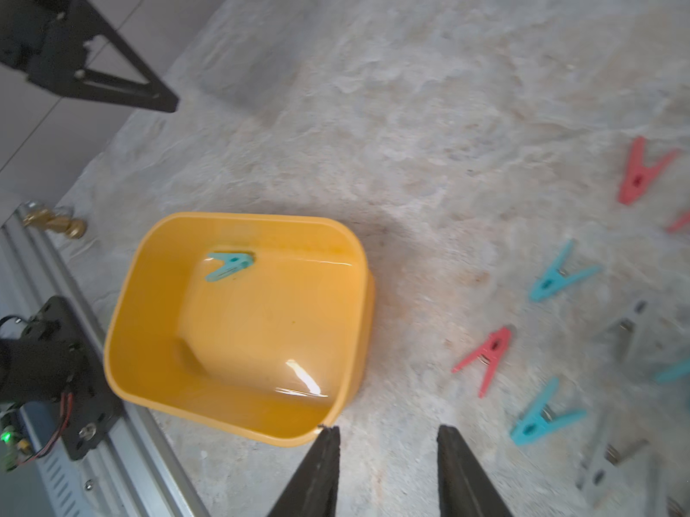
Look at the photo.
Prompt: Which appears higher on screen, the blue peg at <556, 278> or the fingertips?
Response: The blue peg at <556, 278> is higher in the image.

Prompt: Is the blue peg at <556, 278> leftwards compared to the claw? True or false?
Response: false

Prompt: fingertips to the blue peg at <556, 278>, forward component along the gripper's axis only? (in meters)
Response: The blue peg at <556, 278> is 0.147 meters ahead.

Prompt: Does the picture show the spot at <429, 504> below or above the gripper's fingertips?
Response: The spot at <429, 504> appears below the gripper's fingertips in the picture.

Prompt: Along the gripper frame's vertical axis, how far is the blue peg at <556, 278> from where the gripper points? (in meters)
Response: The gripper should go 0.022 meters down.

